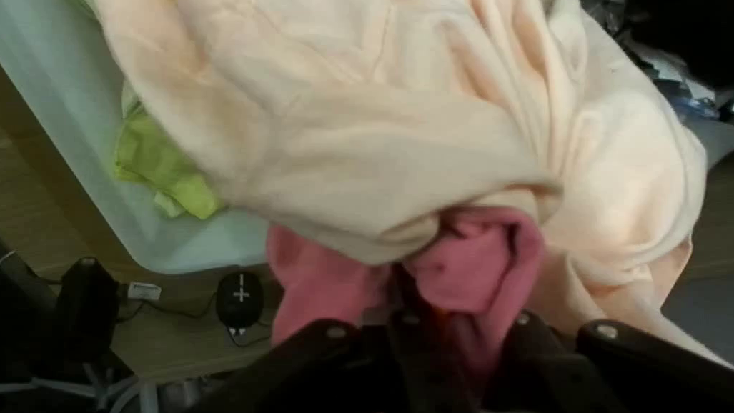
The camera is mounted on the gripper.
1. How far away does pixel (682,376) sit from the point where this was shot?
106 mm from the camera.
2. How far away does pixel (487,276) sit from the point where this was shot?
126 mm from the camera.
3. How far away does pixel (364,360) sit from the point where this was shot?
118 mm from the camera.
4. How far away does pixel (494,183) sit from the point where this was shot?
121 mm from the camera.
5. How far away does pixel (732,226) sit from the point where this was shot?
1150 mm from the camera.
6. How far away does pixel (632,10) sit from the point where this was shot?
738 mm from the camera.
